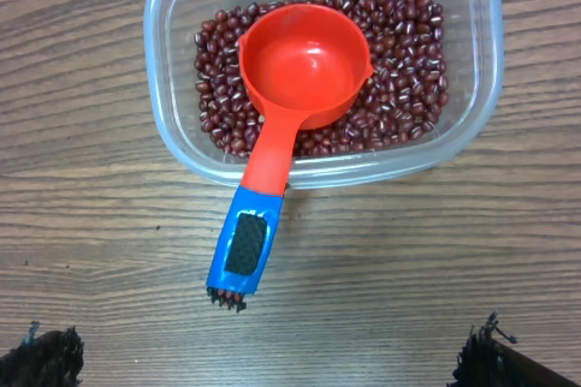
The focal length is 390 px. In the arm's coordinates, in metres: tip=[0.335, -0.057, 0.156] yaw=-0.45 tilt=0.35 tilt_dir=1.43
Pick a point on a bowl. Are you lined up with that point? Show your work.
Bowl: at (460, 131)
Where the gripper would land: (302, 239)
Offset right in the image ≈ 0.072 m
Offset up in the image ≈ 0.063 m
Image right, in the arm's axes = (cos(yaw), sin(yaw)) = (cos(-0.45), sin(-0.45)) = (0.900, -0.435)
Image up, in the arm's axes = (-sin(yaw), cos(yaw)) = (0.435, 0.900)
Move = offset right × image right + offset up × image up = 0.072 × (0.900, -0.435) + 0.063 × (0.435, 0.900) = (0.092, 0.025) m
Goal = tip + move = (0.335, -0.057) + (0.092, 0.025) = (0.427, -0.032) m
Distance to move = √(0.092² + 0.025²) = 0.095 m
Lined up (within 0.02 m)? 0.095 ≥ 0.02, so no
